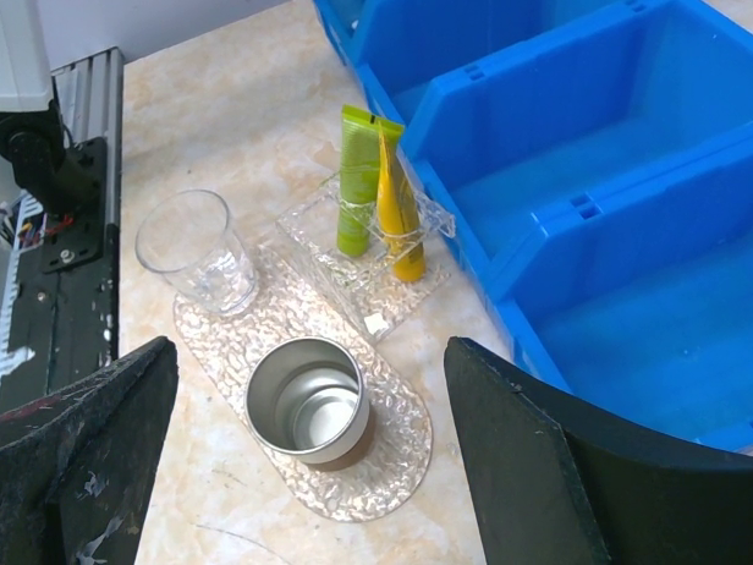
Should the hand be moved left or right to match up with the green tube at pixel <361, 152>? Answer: I'd say right.
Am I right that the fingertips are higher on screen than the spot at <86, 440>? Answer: Yes.
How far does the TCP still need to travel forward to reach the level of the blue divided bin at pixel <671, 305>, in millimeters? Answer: 152 mm more.
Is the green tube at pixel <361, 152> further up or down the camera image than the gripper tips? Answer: The green tube at pixel <361, 152> is further up in the camera image.
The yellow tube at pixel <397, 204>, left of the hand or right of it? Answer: The yellow tube at pixel <397, 204>? right.
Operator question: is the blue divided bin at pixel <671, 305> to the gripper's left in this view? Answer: No
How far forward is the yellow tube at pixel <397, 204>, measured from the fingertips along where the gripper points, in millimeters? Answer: Something like 194 mm.
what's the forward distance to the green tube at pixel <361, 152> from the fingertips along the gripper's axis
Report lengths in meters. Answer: About 0.230 m, forward only.
